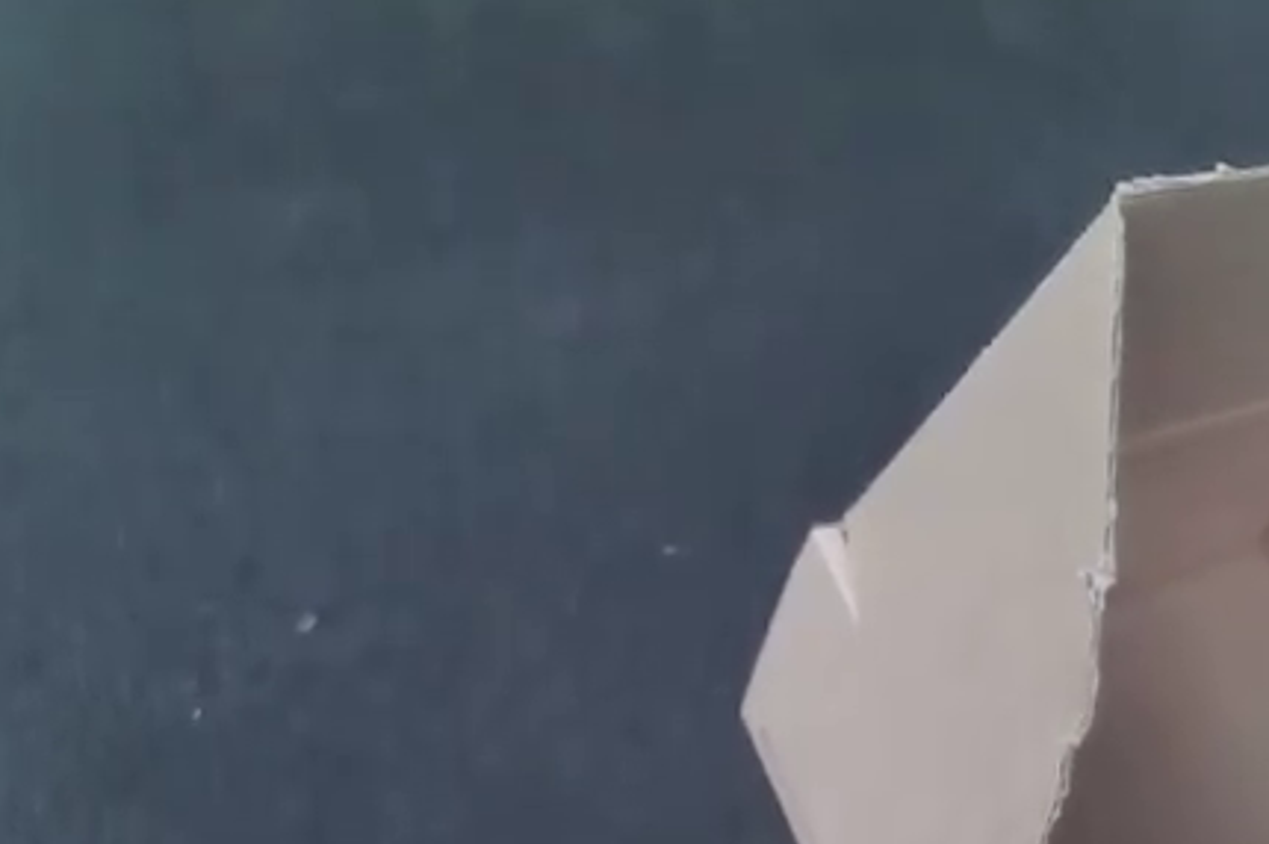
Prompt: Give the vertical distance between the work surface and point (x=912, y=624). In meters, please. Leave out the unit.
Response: 0.111

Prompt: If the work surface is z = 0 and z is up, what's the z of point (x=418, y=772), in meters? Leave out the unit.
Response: 0.000

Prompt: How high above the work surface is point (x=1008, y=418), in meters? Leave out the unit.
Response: 0.169

